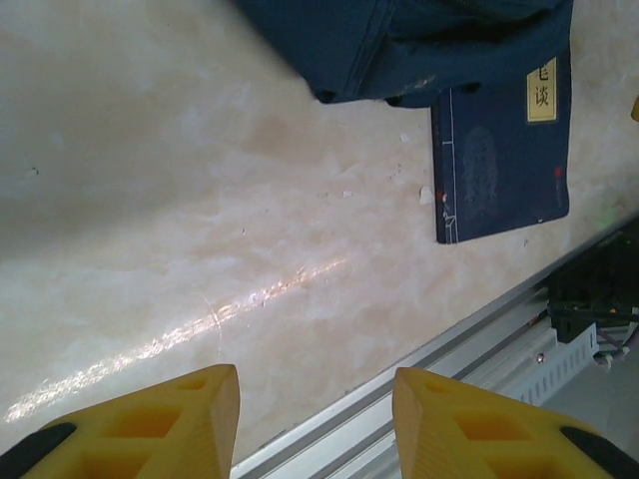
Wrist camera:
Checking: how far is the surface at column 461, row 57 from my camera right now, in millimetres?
175 millimetres
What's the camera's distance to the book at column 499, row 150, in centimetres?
27.7 centimetres
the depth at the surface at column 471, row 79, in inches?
7.8 inches
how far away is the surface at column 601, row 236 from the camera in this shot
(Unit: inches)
15.0 inches
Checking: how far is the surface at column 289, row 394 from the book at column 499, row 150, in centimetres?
21.8 centimetres
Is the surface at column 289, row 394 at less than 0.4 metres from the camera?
yes
